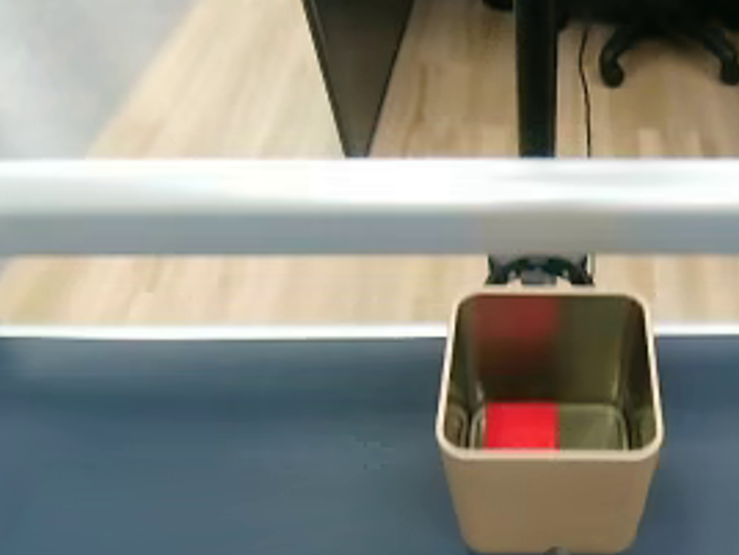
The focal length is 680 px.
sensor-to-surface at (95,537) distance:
287 mm
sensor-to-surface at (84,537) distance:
289 mm
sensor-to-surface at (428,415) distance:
299 mm
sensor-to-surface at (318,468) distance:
290 mm
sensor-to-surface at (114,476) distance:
307 mm
